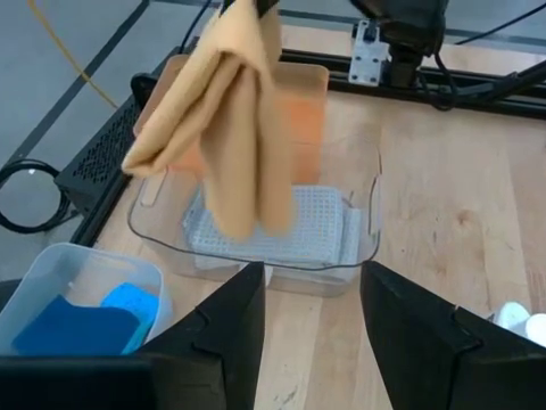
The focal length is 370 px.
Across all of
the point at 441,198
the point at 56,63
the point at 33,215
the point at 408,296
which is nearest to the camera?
the point at 408,296

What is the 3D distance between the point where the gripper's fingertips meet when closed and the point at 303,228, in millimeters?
306

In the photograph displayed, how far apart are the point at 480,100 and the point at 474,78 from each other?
0.174 feet

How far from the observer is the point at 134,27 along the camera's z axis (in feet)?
7.274

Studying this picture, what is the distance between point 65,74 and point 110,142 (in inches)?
54.08

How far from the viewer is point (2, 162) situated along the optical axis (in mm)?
1646

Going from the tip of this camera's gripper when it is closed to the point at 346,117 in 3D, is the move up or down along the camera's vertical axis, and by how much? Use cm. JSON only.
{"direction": "up", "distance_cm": 15.9}

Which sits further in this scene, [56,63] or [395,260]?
[56,63]

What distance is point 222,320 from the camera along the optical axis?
0.069 m

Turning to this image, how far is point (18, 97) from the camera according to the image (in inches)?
74.36

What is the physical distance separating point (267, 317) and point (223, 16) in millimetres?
305

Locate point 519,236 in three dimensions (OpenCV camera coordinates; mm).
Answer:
(314, 40, 463)

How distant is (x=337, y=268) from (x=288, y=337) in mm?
93

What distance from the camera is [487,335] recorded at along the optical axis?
0.203ft

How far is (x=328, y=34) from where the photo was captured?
70.4 centimetres

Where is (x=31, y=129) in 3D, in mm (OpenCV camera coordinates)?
(-1154, -361, 1757)

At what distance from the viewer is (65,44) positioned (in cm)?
213.8

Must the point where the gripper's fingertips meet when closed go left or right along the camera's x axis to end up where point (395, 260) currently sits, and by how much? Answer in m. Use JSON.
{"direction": "right", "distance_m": 0.139}

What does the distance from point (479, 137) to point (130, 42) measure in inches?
83.06

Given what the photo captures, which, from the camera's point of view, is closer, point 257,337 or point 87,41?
point 257,337

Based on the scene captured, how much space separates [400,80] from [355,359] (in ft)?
1.434

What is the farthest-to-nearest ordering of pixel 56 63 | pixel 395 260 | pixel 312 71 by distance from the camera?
pixel 56 63 → pixel 312 71 → pixel 395 260

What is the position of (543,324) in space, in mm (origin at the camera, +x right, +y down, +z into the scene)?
(170, 75, 227)

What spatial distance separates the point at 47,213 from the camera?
4.774ft

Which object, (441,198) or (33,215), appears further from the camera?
(33,215)

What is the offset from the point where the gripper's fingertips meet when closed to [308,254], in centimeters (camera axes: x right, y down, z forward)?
(2.8, 3.3, 28.9)

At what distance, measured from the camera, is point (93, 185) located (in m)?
0.873
